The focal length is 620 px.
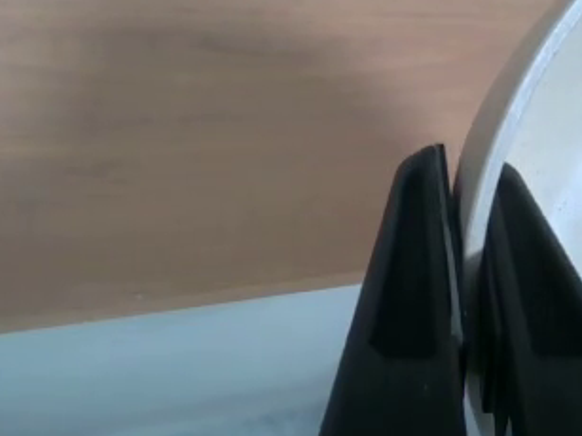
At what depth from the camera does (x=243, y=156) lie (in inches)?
9.50

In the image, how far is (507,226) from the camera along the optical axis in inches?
3.47

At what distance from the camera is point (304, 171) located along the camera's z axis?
24.3 cm

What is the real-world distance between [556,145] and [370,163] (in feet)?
0.37

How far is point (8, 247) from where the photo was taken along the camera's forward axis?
0.21 meters

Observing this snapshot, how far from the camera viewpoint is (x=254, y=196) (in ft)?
0.77

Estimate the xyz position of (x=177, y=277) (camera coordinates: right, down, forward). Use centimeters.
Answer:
(-3.6, 2.0, 21.7)

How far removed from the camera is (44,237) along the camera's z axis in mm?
215

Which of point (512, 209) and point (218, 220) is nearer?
point (512, 209)

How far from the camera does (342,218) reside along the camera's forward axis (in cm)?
23.6

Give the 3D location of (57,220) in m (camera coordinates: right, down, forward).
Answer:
(-0.074, 0.001, 0.218)

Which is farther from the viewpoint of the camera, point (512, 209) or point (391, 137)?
point (391, 137)

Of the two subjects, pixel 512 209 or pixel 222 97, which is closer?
pixel 512 209

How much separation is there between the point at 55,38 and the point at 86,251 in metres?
0.09

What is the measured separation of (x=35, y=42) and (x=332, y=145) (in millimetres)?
116

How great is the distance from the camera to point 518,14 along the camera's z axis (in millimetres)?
309

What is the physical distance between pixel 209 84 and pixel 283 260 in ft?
0.26

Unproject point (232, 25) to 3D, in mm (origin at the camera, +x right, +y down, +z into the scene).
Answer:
(-24, -82, 269)

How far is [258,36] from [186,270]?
0.11 m

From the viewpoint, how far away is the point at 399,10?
0.29 m

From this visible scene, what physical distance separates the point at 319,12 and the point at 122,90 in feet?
0.31
